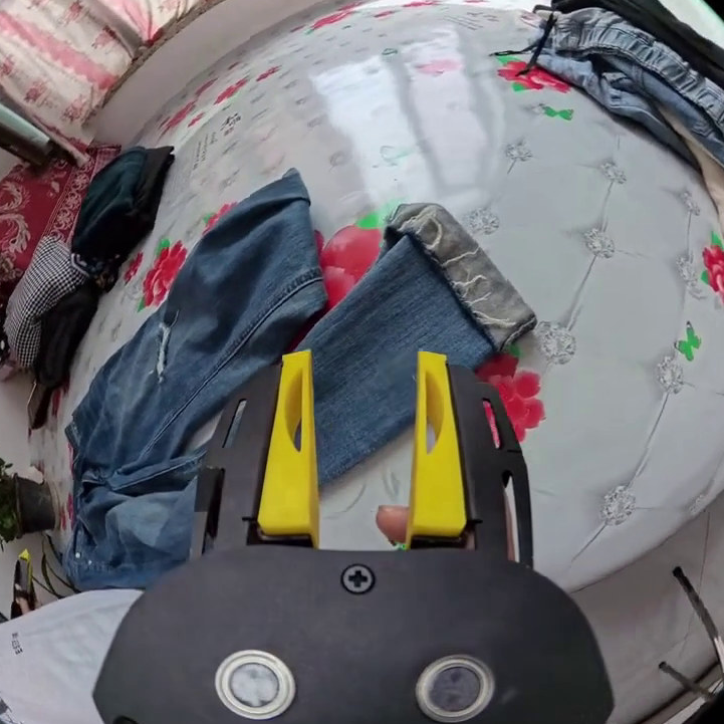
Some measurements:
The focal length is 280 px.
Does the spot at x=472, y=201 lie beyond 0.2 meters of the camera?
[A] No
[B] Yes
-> B
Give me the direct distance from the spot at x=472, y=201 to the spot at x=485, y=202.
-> 0.019 meters
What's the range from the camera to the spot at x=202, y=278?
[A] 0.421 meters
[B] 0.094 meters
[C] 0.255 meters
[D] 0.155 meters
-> A
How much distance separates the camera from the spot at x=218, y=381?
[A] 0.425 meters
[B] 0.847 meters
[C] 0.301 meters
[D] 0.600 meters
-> A
